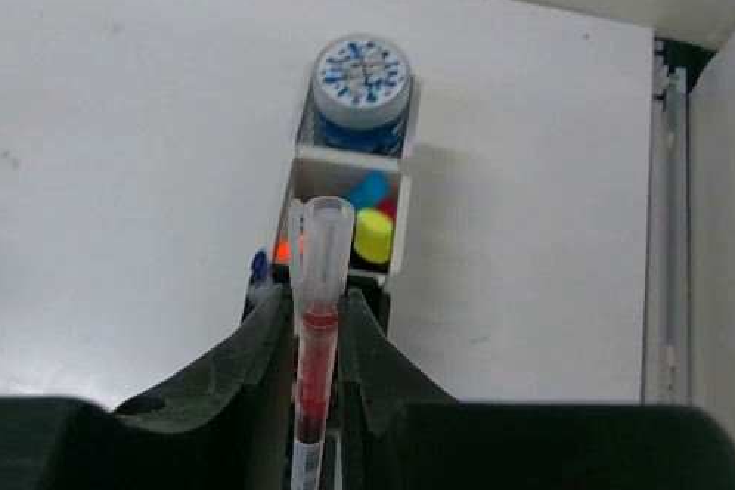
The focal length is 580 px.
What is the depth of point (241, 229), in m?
0.48
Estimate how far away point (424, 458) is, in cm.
3.2
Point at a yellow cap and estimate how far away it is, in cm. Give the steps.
Pixel: (374, 226)
Endpoints: (370, 261), (376, 210)
Size in pixels = √((376 − 370)² + (261 − 210)²) = 51 px
Actual size ≈ 3.4 cm
Depth = focal length × actual size ÷ size in pixels = 580 × 3.4 ÷ 51 = 38.7 cm
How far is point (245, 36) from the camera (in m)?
0.57
